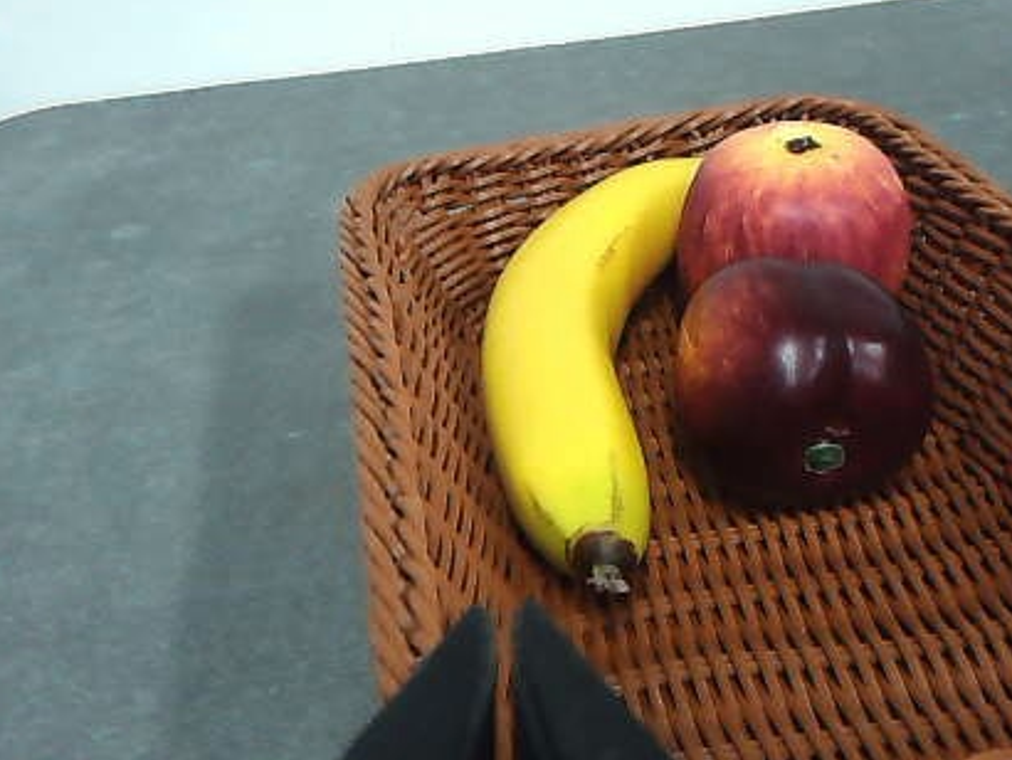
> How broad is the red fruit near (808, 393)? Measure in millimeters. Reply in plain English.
Edge to edge, the red fruit near (808, 393) spans 62 mm.
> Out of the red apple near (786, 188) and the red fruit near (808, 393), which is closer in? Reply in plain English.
From the camera's viewpoint, the closer of the red apple near (786, 188) and the red fruit near (808, 393) is the red fruit.
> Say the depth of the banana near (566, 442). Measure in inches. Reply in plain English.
The banana near (566, 442) lies at roughly 10.5 in from the camera.
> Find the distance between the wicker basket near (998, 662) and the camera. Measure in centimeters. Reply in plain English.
The distance between the lens and the wicker basket near (998, 662) is 25.3 cm.
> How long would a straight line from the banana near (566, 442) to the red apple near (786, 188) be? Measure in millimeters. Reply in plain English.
A straight line from the banana near (566, 442) to the red apple near (786, 188) would be 107 mm long.
